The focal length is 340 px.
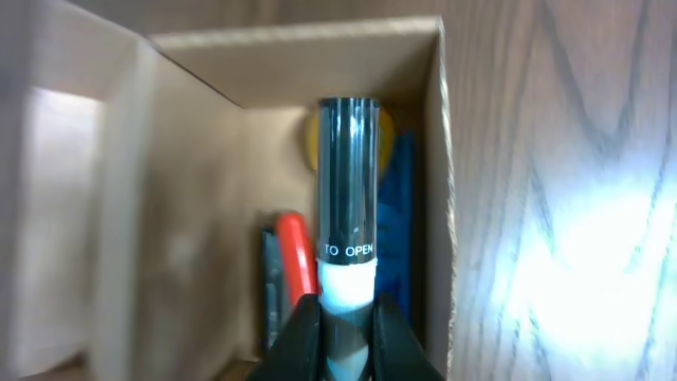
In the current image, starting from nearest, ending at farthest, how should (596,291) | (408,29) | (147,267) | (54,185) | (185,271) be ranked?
(408,29), (147,267), (185,271), (596,291), (54,185)

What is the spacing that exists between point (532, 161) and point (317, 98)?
147mm

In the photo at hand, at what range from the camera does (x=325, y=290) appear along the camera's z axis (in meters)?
0.082

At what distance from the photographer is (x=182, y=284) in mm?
184

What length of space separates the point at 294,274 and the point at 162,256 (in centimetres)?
8.0

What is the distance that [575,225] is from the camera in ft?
0.711

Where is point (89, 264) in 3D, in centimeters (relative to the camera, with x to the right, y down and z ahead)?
(-20.0, 5.8, 26.9)

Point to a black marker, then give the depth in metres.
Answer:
(346, 191), 0.078 metres

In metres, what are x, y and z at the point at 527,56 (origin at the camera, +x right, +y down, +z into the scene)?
(0.125, -0.090, 0.229)

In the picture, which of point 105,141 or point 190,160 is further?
point 105,141

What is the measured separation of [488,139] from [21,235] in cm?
37.3

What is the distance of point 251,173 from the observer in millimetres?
250

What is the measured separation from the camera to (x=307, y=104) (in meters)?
0.239

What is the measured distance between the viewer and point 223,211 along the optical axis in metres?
0.227

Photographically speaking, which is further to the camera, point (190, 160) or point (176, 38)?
point (190, 160)

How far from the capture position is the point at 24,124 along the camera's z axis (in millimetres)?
289

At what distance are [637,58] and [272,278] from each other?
0.906 feet

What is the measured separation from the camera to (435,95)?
0.157 meters

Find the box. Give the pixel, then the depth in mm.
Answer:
(189,212), 191 mm
